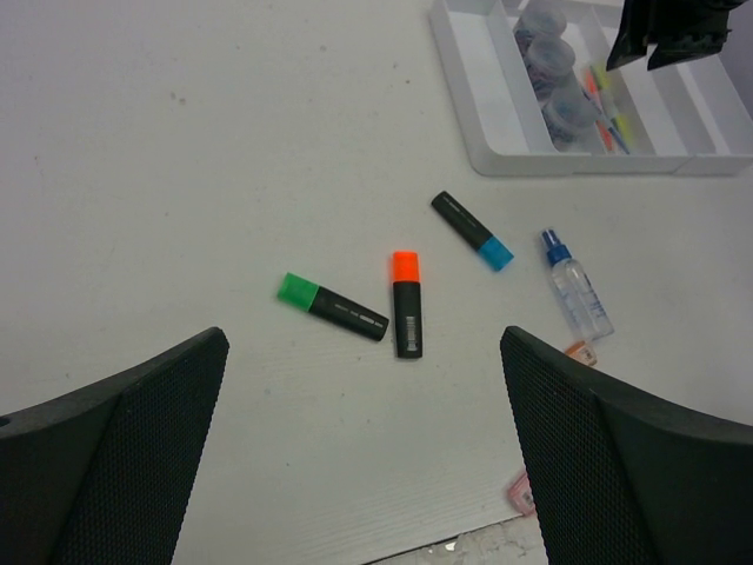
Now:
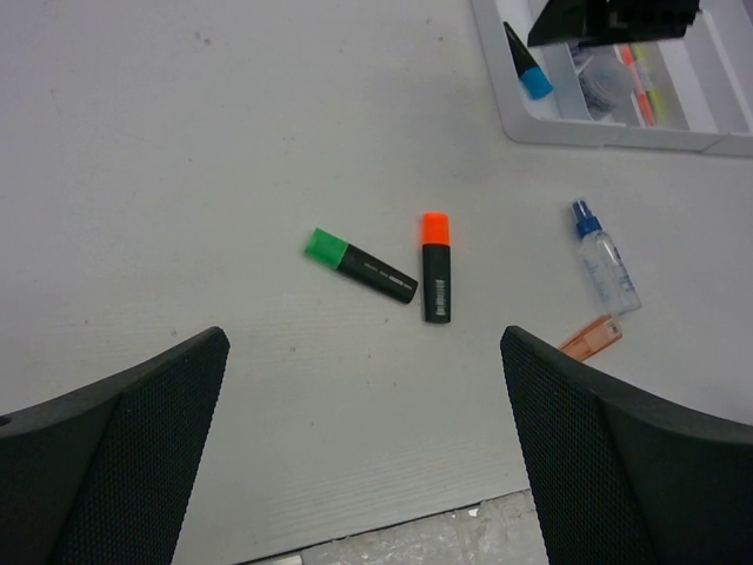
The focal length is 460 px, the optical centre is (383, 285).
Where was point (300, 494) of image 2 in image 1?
[276, 535]
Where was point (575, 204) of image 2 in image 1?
[544, 233]
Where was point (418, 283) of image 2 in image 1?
[389, 320]
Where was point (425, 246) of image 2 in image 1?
[395, 284]
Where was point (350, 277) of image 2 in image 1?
[322, 318]
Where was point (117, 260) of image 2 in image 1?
[96, 314]
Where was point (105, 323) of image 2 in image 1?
[85, 375]
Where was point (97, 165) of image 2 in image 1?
[77, 224]
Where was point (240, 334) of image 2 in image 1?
hidden
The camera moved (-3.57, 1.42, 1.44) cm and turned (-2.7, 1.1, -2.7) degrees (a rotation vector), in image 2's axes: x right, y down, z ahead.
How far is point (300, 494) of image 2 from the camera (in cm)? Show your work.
Match in image 1: (276, 535)
Lens distortion: small
Corrected for the turn = (276, 535) rotated by (2.7, -1.1, 2.7) degrees = (258, 503)
Shift in x = 258 - 300 = -42 px
Pixels from centre = 258 - 383 = -125 px
Depth = (focal length * move right - pixels from centre * move ahead) / shift = (460 * (-3.57) - (-125) * 1.44) / (-42) = (-1642.2 - (-180)) / (-42) = -1462.2 / (-42) = 34.8 cm
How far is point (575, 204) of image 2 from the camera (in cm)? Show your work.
Match in image 1: (544, 233)
Lens distortion: small
Corrected for the turn = (544, 233) rotated by (2.7, -1.1, 2.7) degrees = (538, 219)
Shift in x = 538 - 575 = -37 px
Pixels from centre = 538 - 383 = 155 px
Depth = (focal length * move right - pixels from centre * move ahead) / shift = (460 * (-3.57) - 155 * 1.44) / (-37) = (-1642.2 - 223.2) / (-37) = -1865.4 / (-37) = 50.4 cm
